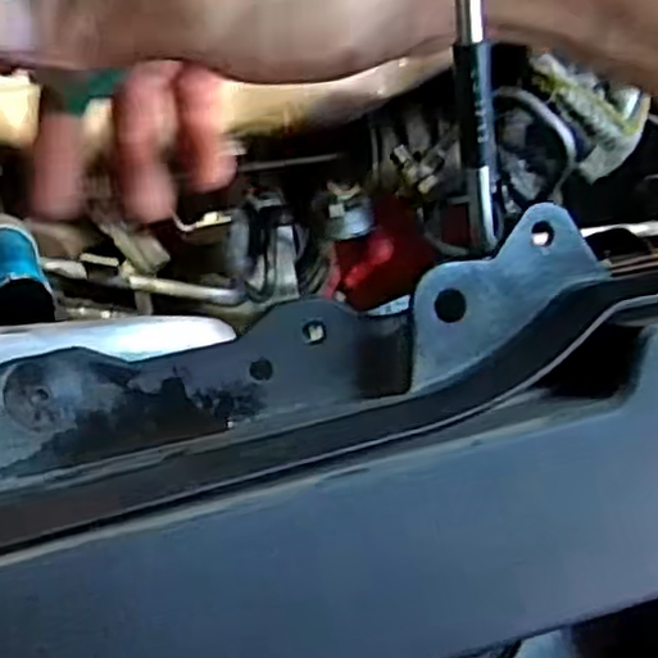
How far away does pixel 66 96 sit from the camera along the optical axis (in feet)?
0.809

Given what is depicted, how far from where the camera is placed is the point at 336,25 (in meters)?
0.208

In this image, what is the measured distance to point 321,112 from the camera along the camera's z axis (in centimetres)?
42.5

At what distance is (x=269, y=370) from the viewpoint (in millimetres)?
241

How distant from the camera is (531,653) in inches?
12.16

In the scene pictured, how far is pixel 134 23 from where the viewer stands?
0.216 m

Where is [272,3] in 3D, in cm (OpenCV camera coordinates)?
(-1.4, -7.5, 20.4)

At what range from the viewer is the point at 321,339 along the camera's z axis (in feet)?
0.798

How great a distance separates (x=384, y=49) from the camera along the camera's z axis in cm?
22.1

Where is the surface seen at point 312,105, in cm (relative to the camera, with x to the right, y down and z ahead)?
(-0.9, -10.6, 42.3)

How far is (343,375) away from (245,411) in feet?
0.096

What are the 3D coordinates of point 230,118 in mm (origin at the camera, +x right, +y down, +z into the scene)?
(-49, -100, 423)

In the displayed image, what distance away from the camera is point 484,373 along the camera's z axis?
0.240 metres
